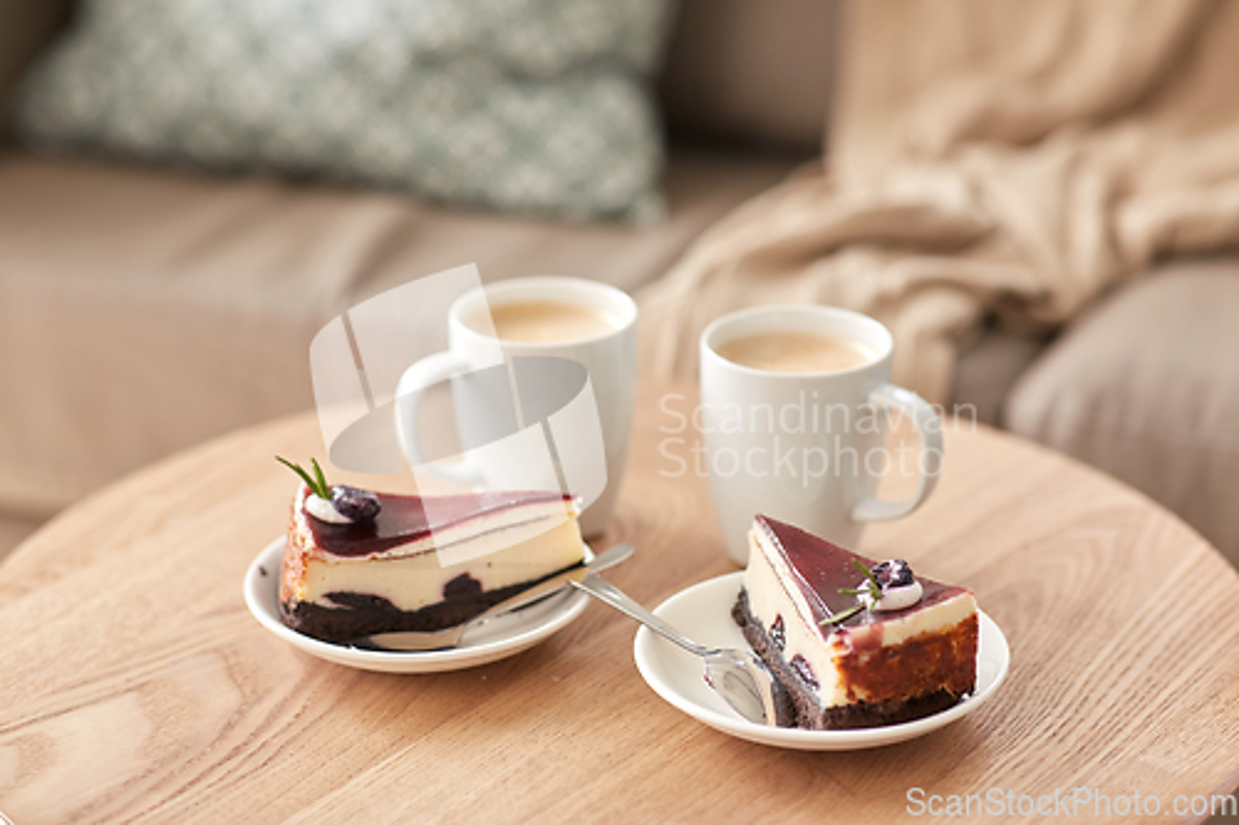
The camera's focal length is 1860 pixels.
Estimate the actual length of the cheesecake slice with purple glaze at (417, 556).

12.4 centimetres

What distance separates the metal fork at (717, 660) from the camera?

74.4 centimetres

